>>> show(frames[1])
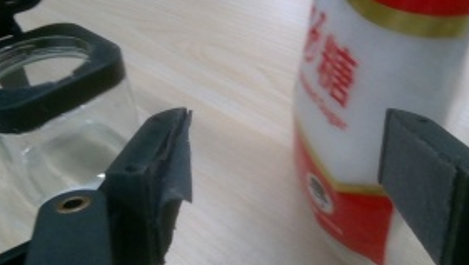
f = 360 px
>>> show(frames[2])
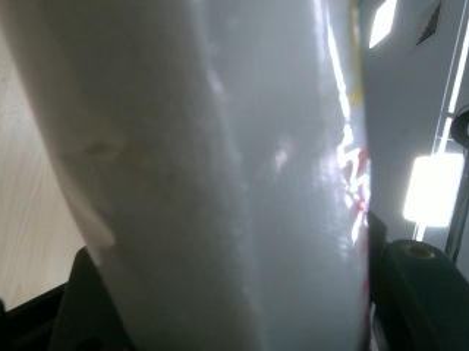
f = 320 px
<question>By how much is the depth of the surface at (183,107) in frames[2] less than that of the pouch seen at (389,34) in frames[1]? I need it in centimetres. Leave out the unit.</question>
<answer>6.5</answer>
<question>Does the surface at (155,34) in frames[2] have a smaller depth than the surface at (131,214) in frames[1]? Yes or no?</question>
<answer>yes</answer>
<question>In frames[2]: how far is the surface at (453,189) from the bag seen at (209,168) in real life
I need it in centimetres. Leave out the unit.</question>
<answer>157.5</answer>
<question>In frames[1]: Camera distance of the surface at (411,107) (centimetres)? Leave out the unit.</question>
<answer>11.2</answer>
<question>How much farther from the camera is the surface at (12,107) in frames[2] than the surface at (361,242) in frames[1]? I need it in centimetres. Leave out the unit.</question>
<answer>3.7</answer>
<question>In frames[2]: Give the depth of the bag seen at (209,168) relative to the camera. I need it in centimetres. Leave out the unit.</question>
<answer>5.1</answer>
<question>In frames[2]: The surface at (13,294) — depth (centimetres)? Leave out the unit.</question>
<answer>26.9</answer>
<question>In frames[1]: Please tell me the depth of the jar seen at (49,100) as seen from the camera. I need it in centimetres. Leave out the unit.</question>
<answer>17.0</answer>
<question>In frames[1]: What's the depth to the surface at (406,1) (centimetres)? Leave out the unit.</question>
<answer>10.5</answer>
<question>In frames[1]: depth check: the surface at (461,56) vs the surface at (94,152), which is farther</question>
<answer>surface at (94,152)</answer>
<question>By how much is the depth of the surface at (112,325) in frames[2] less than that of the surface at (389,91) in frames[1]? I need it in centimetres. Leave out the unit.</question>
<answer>6.1</answer>
